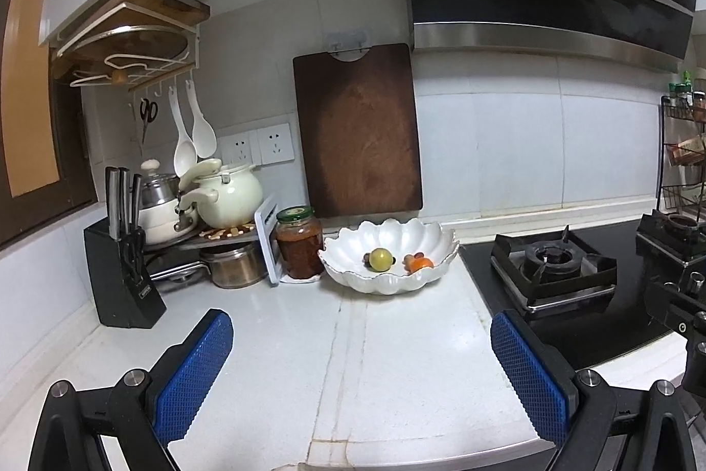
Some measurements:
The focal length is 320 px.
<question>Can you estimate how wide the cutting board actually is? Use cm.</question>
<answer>26.7 cm</answer>
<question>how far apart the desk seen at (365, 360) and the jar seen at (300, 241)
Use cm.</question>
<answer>30.3 cm</answer>
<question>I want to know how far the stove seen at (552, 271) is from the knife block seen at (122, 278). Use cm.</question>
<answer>80.1 cm</answer>
